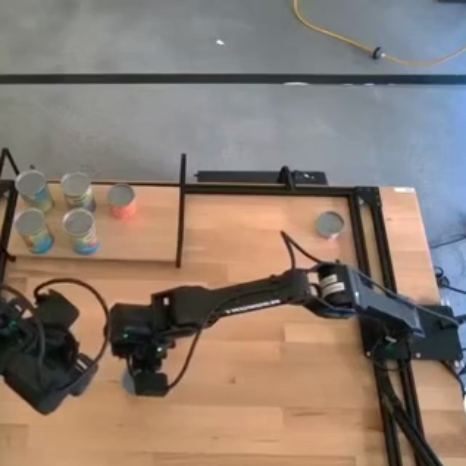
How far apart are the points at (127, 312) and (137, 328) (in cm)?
3.7
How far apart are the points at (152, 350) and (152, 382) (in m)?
0.058
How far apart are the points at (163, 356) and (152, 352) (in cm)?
3.5
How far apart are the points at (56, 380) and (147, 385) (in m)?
0.304
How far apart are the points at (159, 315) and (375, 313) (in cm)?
38.8
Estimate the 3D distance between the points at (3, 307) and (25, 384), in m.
0.096
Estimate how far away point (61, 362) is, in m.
0.684
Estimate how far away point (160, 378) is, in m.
0.869
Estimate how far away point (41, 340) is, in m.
0.642
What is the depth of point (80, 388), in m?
0.666
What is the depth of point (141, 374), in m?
0.859
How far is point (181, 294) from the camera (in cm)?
77.7
